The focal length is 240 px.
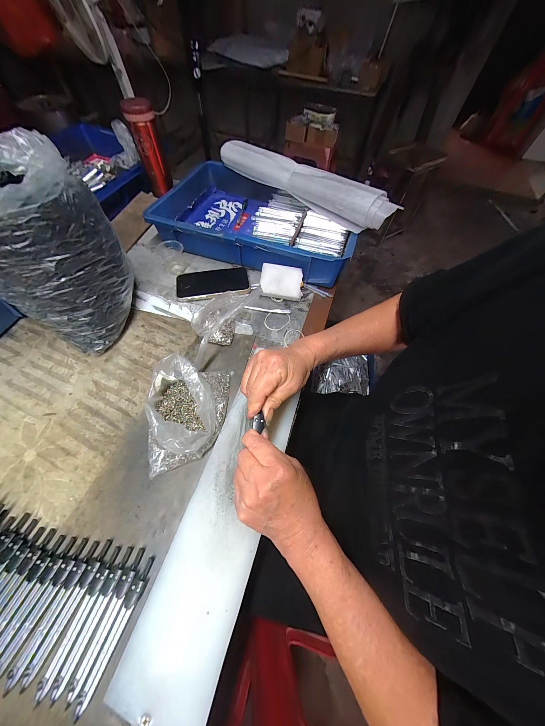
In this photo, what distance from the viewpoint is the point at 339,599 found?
199 mm

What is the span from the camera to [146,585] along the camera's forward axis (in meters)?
0.25

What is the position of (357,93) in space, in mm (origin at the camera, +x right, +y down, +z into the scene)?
(393, -1245, 1086)

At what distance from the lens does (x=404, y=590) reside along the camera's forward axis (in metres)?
0.18

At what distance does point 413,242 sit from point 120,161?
1.64m

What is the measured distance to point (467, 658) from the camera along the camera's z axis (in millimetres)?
140

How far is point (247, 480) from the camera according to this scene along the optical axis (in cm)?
22.3

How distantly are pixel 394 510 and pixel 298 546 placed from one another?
9.2 centimetres

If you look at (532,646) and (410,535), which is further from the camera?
(410,535)

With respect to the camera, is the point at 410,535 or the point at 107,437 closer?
the point at 410,535

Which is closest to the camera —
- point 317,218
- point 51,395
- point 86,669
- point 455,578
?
point 455,578

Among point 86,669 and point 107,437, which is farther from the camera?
point 107,437

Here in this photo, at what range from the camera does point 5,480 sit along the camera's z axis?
295mm

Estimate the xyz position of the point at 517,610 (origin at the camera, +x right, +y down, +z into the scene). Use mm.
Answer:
(131, 132, 126)

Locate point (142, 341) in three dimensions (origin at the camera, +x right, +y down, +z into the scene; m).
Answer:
(-0.227, -0.038, 0.412)

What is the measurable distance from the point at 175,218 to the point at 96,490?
21.61 inches

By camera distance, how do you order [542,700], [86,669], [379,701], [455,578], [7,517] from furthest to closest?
1. [7,517]
2. [86,669]
3. [379,701]
4. [455,578]
5. [542,700]

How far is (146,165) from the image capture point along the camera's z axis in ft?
1.79

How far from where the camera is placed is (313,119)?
45.47 inches

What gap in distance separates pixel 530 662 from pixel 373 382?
954mm

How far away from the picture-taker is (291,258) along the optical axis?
0.44m

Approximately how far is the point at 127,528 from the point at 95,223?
38.7cm

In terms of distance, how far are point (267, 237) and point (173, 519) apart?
530 mm
